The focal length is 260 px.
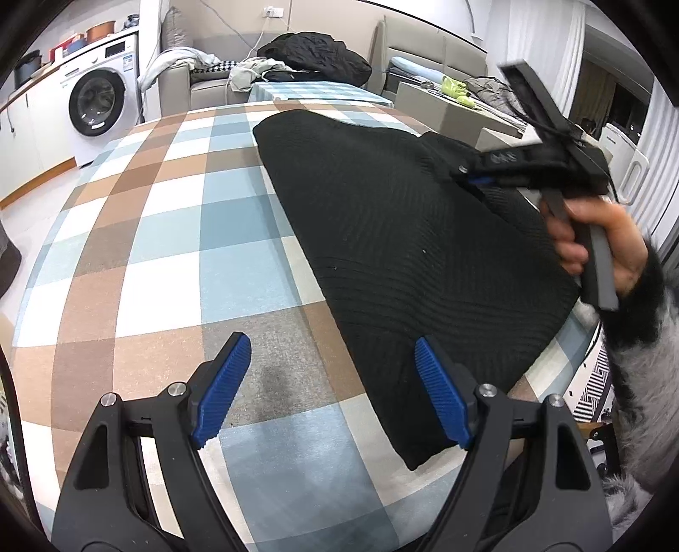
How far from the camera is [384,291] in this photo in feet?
0.505

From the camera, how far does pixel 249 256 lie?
198mm

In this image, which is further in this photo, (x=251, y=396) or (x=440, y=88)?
(x=440, y=88)

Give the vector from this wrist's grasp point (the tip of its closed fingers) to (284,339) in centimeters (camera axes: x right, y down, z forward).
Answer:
(-2.8, 0.9, 2.5)

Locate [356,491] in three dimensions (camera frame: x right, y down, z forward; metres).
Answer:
(0.013, 0.114, 0.098)

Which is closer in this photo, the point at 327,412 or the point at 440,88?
the point at 327,412

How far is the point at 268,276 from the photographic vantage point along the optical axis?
187 millimetres

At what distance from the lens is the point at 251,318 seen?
162 millimetres

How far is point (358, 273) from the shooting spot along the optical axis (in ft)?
0.528

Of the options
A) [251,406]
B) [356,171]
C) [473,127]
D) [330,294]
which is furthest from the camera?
[473,127]

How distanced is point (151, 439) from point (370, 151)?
33.4 cm

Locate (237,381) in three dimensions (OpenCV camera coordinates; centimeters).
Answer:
(-3.6, 4.4, 9.1)

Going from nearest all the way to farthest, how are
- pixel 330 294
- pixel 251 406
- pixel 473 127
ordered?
pixel 251 406
pixel 330 294
pixel 473 127

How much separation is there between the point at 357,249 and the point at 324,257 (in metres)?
0.023

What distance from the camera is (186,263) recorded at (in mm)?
184

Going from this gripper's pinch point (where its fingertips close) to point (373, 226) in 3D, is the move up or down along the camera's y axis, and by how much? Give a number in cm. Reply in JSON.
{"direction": "up", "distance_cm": 6.6}

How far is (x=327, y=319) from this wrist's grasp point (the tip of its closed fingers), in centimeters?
4.0

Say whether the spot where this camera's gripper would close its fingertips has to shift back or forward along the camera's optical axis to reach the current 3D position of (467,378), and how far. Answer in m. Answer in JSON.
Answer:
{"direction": "back", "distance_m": 0.057}

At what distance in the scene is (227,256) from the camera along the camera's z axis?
195mm

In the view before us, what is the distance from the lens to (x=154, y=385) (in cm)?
11.8

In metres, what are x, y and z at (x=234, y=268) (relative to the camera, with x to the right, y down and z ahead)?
(-0.072, 0.000, 0.188)

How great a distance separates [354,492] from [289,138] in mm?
338

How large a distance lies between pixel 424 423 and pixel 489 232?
0.640ft

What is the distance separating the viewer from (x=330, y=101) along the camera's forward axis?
59.2 cm

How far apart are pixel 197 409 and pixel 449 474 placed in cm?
13.9

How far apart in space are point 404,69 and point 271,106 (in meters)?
2.325
